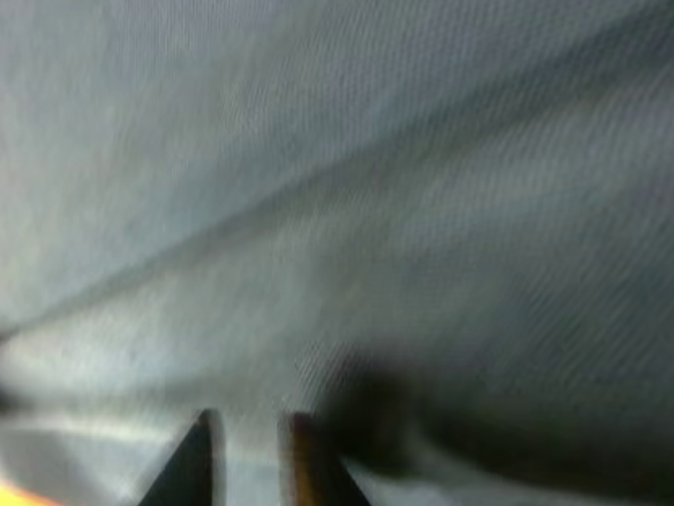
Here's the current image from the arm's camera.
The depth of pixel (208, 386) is 0.15m.
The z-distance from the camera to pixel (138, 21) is 0.11m.
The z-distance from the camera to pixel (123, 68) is 0.12m.
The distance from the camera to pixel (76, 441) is 0.24m.
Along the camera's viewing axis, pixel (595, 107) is 0.07m out.
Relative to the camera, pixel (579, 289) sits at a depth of 0.08m.
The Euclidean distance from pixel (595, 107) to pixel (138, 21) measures 0.10m.
